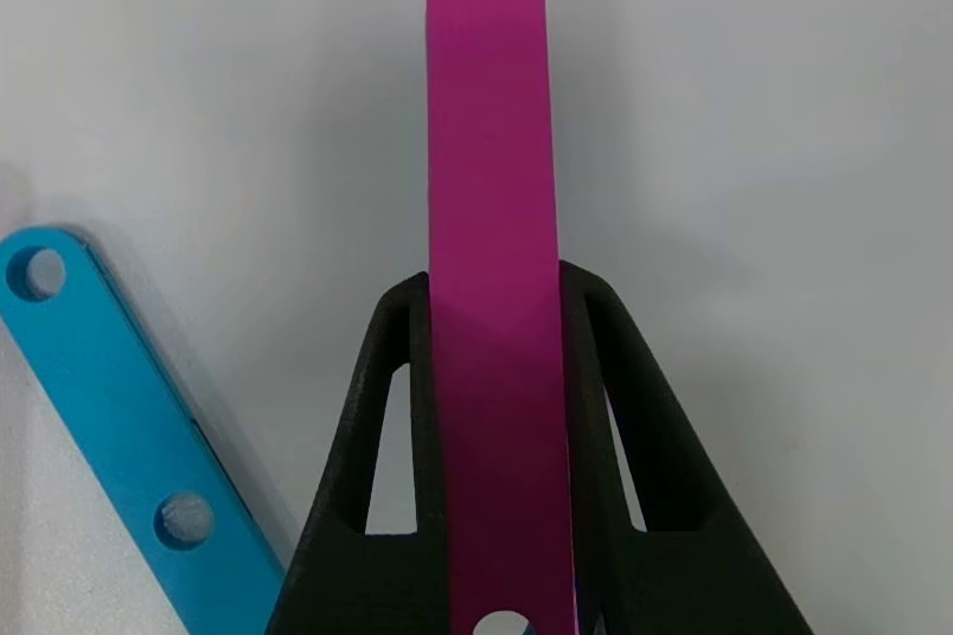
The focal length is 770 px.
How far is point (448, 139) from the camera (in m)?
0.126
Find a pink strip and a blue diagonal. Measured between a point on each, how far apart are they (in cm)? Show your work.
Pink strip: pixel (490, 130), depth ≈ 12.6 cm
Blue diagonal: pixel (123, 415), depth ≈ 13.4 cm
Gap in the image plane ≈ 7.9 cm
Depth gap = 13.4 − 12.6 = 0.8 cm
Straight-line distance = √(gap in the image plane² + depth gap²) = √(7.9² + 0.8²) = 7.9 cm
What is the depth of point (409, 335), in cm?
12.3
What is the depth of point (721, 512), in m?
0.088
